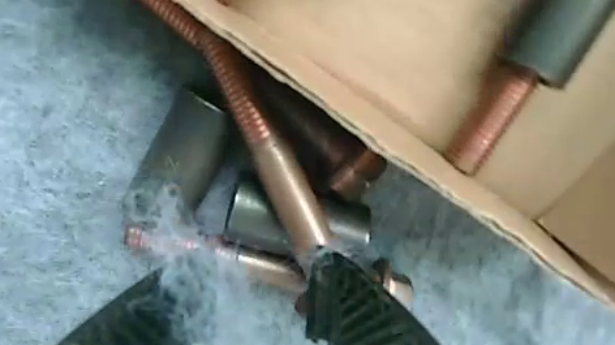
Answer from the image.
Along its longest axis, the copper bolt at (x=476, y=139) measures 27 mm.
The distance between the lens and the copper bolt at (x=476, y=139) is 140 mm.
